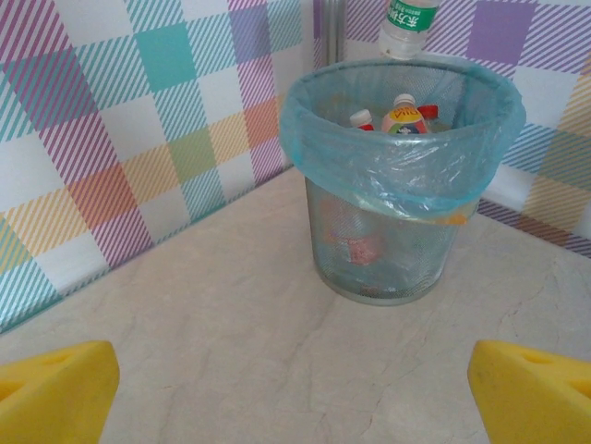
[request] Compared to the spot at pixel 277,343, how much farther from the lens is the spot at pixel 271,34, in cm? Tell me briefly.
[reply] 19.6 cm behind.
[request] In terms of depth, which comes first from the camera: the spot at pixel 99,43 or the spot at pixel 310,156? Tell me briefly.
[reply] The spot at pixel 310,156 is nearer.
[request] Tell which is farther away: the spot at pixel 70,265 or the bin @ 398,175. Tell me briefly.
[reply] The spot at pixel 70,265 is the farther one.
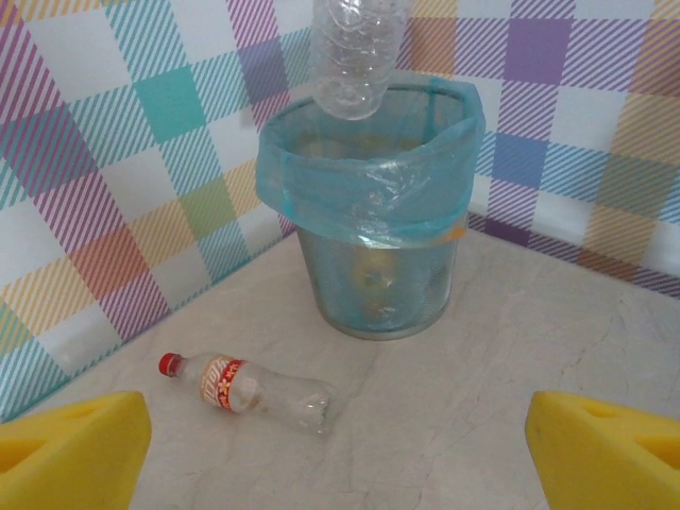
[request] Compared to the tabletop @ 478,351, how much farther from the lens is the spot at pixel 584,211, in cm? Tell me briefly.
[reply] 12.6 cm behind.
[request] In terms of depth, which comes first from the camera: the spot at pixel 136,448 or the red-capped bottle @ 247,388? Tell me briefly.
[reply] The spot at pixel 136,448 is nearer.
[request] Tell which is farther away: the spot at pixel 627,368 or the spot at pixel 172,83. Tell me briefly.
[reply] The spot at pixel 172,83 is the farther one.
